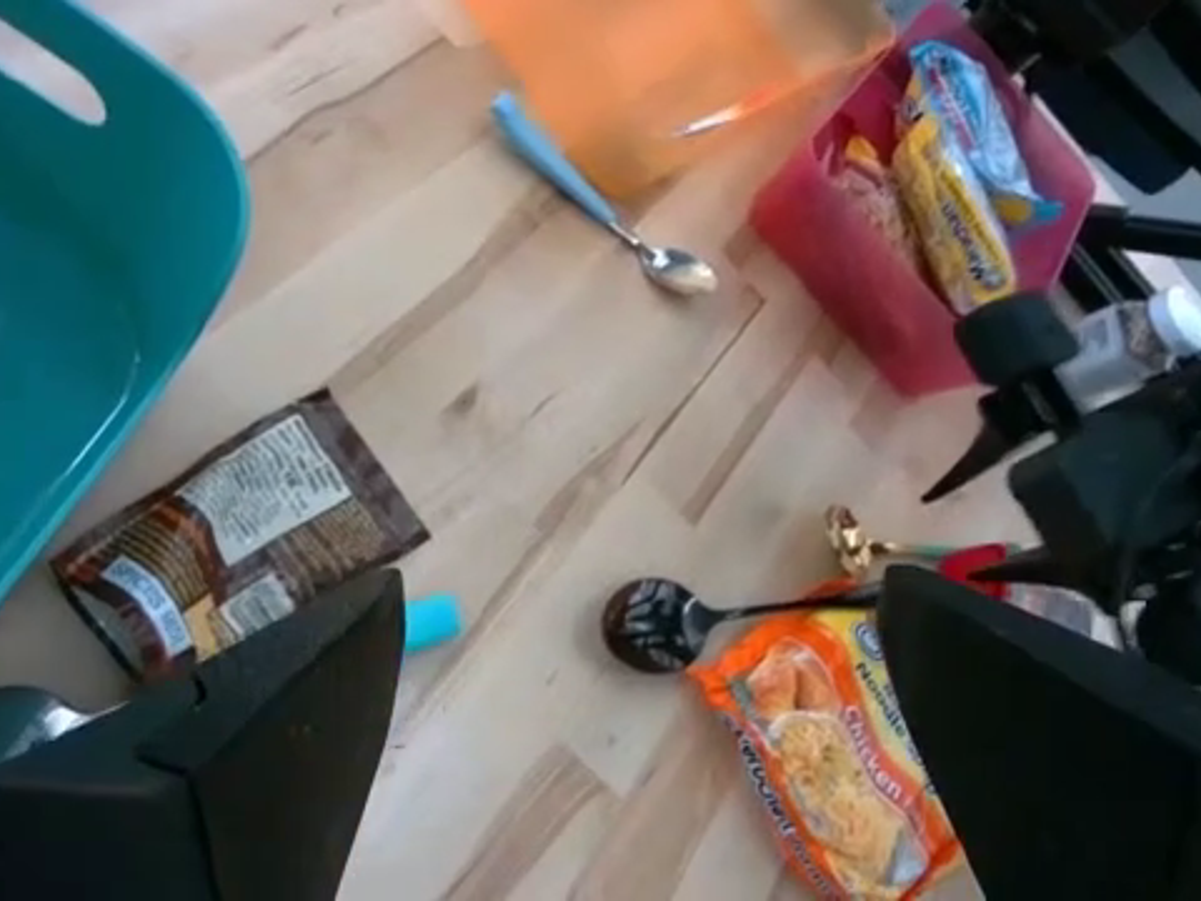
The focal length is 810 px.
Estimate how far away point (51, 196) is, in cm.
28.7
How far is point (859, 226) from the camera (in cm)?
45.9
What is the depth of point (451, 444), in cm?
36.6
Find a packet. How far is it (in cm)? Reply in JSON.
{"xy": [283, 514], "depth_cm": 31.3}
